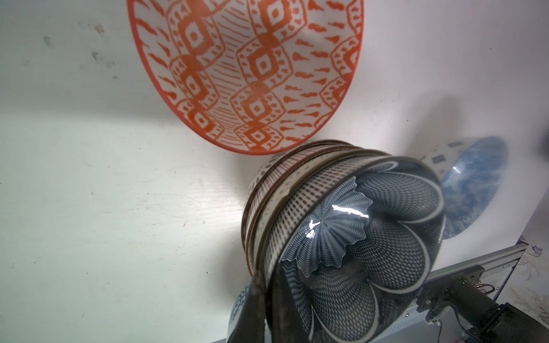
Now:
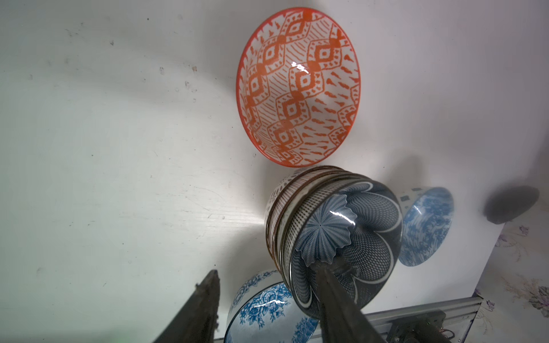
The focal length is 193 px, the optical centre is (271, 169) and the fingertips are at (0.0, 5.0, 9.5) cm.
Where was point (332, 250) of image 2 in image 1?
[340, 249]
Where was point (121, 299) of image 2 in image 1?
[109, 325]
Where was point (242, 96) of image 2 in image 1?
[163, 60]
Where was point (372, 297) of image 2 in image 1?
[399, 312]
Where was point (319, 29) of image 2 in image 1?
out of view
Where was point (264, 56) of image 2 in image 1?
out of view
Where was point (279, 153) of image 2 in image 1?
[247, 135]
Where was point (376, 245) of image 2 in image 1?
[402, 240]
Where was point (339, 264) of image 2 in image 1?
[351, 268]
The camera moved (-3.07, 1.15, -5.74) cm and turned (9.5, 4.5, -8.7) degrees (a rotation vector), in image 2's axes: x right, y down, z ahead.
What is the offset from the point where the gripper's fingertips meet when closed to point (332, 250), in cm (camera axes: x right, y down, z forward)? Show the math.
In image 1: (340, 249)
Lens distortion: small
Corrected for the turn = (340, 249) rotated by (-9.5, -4.5, 8.7) degrees = (313, 297)
Shift in y = 297 - 250 = 47 px
Pixels from centre = 297 - 169 = 128 px
Depth = (focal length * move down - pixels from centre * move ahead) / shift = (193 * 1.15 - 128 * (-5.74)) / 47 = (221.95 - (-734.72)) / 47 = 956.67 / 47 = 20.4 cm
Right of the camera ~ 6.5 cm
Down from the camera ~ 8.1 cm
From the fingertips = (right, down, depth) - fingertips = (6.5, 8.1, 20.4) - (0.0, 5.0, 9.5) = (6.5, 3.1, 10.9) cm
Would closing now pinch that exact spot? no
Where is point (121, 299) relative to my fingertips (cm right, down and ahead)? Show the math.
In image 1: (109, 325)
Lens distortion: small
Corrected for the turn = (109, 325) rotated by (-9.5, -4.5, 8.7) degrees = (19, 368)
Shift in x = 19 - 121 = -102 px
Pixels from centre = 19 - 271 = -252 px
Depth = (focal length * move right - pixels from centre * move ahead) / shift = (193 * (-3.07) - (-252) * (-5.74)) / (-102) = (-592.51 - 1446.48) / (-102) = -2038.99 / (-102) = 20.0 cm
Right of the camera ~ -15.6 cm
Down from the camera ~ 12.7 cm
From the fingertips = (right, down, depth) - fingertips = (-15.6, 12.7, 20.0) - (0.0, 5.0, 9.5) = (-15.6, 7.7, 10.5) cm
Would closing now pinch that exact spot? no
